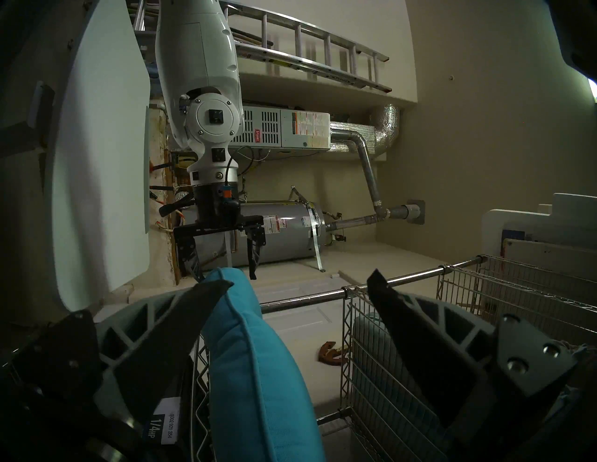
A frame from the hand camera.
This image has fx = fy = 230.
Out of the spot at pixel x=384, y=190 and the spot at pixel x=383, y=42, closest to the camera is the spot at pixel x=383, y=42.
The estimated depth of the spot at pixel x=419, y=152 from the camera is 2.5 m.
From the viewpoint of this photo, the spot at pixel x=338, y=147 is 2.4 m away.
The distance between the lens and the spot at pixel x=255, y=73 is 1.8 m.
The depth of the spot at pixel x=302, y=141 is 2.0 m.
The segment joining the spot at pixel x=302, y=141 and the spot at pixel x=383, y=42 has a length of 1.5 m.
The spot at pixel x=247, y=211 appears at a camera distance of 2.2 m.
